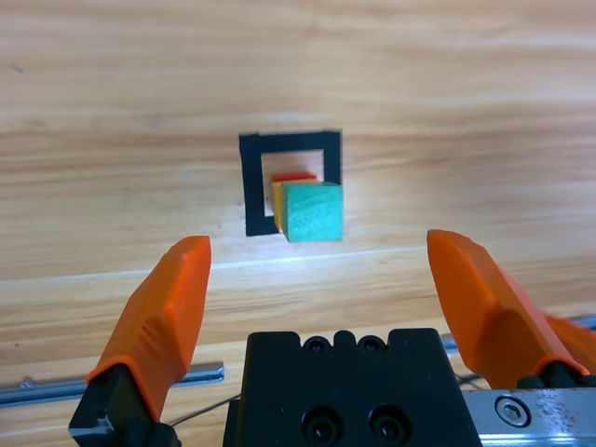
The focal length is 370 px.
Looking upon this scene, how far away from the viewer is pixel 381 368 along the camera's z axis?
7.2 centimetres

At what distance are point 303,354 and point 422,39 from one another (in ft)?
1.245

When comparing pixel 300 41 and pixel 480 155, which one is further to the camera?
pixel 480 155

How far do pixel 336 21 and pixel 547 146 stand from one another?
273 mm

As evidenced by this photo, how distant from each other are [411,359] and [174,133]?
33.0 centimetres

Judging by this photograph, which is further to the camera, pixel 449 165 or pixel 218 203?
pixel 449 165

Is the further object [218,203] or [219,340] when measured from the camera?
[219,340]

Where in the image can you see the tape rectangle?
[255,185]

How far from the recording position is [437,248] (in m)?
0.129

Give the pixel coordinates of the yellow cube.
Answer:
(277,196)

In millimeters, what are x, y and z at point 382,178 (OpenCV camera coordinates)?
(90, -51, 388)

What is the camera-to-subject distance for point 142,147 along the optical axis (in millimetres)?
348

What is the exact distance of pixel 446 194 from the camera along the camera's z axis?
1.323 feet

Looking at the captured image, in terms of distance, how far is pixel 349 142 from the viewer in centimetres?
37.5

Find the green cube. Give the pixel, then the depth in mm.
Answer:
(312, 211), 262 mm

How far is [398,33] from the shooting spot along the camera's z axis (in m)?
0.359

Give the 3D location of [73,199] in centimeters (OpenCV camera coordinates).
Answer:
(-21.5, -2.6, 34.8)

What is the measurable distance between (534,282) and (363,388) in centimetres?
47.1

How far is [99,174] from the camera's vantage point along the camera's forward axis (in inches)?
13.66

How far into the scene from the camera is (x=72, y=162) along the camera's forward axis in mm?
341
